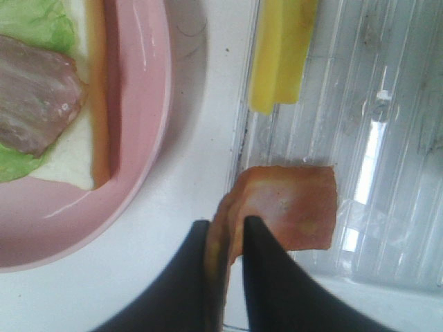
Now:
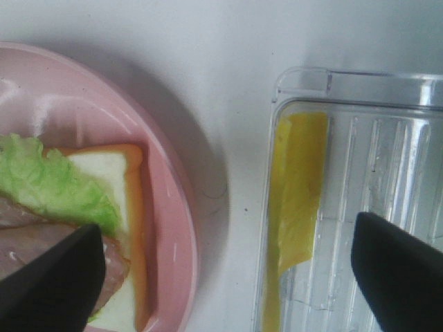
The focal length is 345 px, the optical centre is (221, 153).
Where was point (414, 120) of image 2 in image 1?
out of view
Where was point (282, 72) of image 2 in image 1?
out of view
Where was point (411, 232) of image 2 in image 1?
[406, 69]
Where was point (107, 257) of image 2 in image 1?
[60, 79]
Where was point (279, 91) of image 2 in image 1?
out of view
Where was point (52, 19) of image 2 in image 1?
out of view
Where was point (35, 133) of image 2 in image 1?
out of view
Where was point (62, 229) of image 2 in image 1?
[4, 42]
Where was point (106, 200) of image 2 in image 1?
[61, 10]
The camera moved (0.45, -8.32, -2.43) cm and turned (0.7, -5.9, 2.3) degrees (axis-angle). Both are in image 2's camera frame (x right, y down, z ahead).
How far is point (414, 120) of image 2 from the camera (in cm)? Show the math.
Same point in image 1: out of view, so can't triangulate
Depth by eye ≈ 17.4 cm
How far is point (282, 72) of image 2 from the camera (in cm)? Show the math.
Same point in image 1: out of view, so can't triangulate
Depth by eye ≈ 18.1 cm
